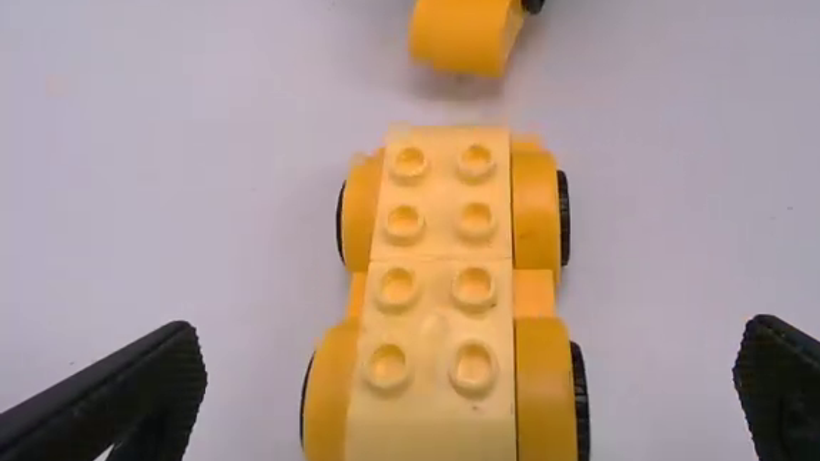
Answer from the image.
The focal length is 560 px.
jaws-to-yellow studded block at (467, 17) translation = left: 0.0 inches, up: 1.3 inches and forward: 4.2 inches
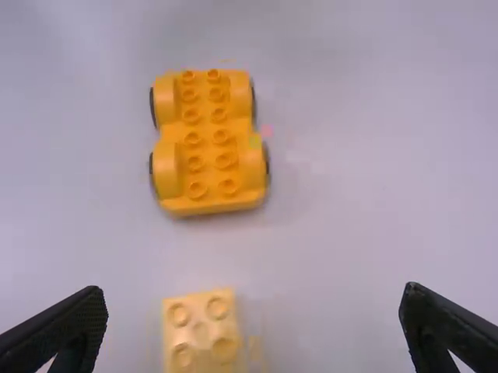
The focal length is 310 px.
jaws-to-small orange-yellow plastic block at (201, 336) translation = left: 0.8 inches, down: 1.5 inches and forward: 0.7 inches
